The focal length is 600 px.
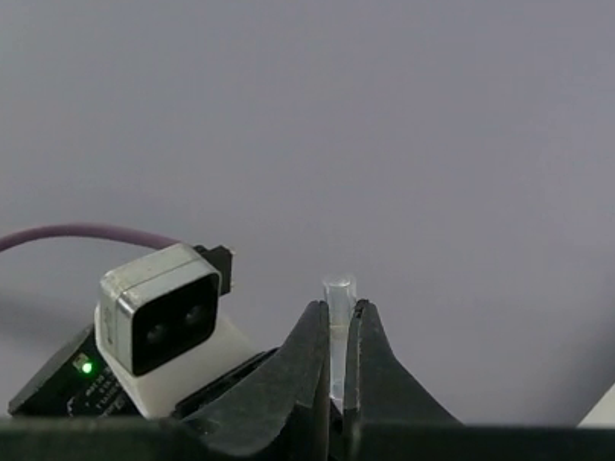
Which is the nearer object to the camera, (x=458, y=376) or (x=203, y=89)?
(x=203, y=89)

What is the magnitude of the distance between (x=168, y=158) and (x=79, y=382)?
1.216 ft

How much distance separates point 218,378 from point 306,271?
385 mm

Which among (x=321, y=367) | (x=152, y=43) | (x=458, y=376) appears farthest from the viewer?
(x=458, y=376)

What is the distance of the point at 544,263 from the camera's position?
2.094ft

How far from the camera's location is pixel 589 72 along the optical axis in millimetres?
613

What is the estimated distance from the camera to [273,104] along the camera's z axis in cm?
61.7

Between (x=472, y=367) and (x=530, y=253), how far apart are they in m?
0.14

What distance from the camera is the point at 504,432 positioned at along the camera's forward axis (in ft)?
0.11

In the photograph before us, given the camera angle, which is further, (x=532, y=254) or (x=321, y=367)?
(x=532, y=254)

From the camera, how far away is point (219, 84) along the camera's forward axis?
2.017ft

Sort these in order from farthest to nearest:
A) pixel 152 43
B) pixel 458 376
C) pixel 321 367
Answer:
1. pixel 458 376
2. pixel 152 43
3. pixel 321 367

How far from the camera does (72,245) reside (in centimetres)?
62.6

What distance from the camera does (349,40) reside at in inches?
23.99

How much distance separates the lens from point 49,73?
0.61 m

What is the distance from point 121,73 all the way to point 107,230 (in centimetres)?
15.6

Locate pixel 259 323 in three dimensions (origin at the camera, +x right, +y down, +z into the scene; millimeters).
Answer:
(-50, 99, 644)

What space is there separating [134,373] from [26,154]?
0.45 meters

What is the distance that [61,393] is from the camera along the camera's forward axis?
0.28 m

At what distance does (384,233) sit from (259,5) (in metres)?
0.26

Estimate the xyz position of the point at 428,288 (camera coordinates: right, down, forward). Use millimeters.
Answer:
(132, 63, 643)

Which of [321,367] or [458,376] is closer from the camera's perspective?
[321,367]

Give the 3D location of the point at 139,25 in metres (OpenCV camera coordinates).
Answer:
(-0.164, -0.202, 0.608)
